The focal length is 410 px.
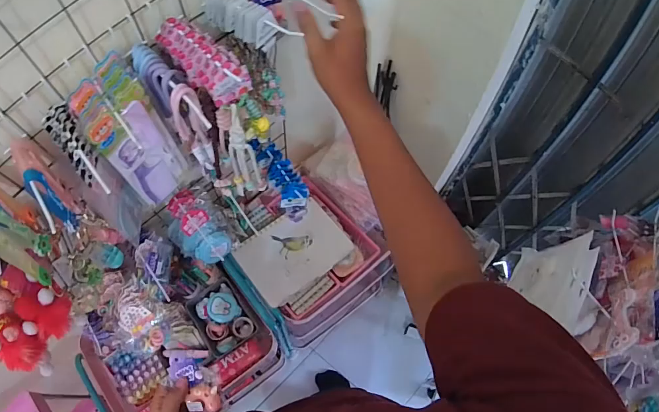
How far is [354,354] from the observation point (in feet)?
4.724

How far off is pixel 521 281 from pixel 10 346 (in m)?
0.664

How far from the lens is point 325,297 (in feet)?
2.673

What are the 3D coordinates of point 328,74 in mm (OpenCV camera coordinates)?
(3, -144, 432)

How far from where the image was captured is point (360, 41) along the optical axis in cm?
44.6

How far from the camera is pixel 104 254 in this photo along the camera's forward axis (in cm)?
46.6

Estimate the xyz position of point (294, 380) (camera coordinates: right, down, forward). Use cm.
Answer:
(-10.1, 60.6, 133.1)

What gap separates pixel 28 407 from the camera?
543 mm

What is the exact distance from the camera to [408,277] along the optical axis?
0.436 meters

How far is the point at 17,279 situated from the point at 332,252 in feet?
1.929

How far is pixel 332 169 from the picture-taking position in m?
0.865

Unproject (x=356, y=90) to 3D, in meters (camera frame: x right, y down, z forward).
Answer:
(0.033, -0.125, 0.436)

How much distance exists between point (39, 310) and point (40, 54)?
280 mm

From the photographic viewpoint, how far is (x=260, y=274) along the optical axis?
77.0 centimetres

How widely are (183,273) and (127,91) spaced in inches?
18.47

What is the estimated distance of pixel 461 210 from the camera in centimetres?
136.6
